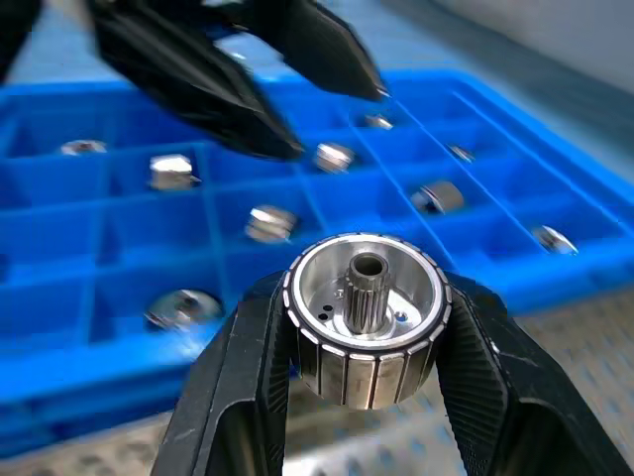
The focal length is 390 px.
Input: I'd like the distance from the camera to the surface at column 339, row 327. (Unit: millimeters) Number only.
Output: 83
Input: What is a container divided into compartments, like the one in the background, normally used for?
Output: It is normally used to store small parts and keep them separated.
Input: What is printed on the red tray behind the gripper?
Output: The tray is blue, not red, and no printing is visible on it.
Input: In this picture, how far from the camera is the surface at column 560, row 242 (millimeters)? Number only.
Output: 215
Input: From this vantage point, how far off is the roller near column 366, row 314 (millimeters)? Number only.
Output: 79
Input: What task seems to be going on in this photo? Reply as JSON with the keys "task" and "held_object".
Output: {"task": "picking or sorting metal parts with a compartmented container", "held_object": "round metal part with a toothed central shaft"}
